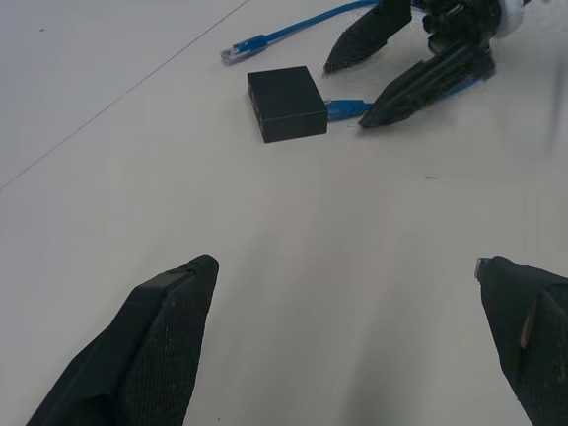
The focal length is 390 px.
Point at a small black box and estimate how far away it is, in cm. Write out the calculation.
Location: (290, 108)
Edges: (253, 108), (320, 97)
Apparent size = √((320 - 253)² + (108 - 97)²) = 68 px
Actual size ≈ 4.5 cm
Distance = focal length · actual size / apparent size = 390 · 4.5 / 68 = 25.8 cm
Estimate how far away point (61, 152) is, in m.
0.248
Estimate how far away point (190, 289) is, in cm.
8.5
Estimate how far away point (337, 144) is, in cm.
26.0
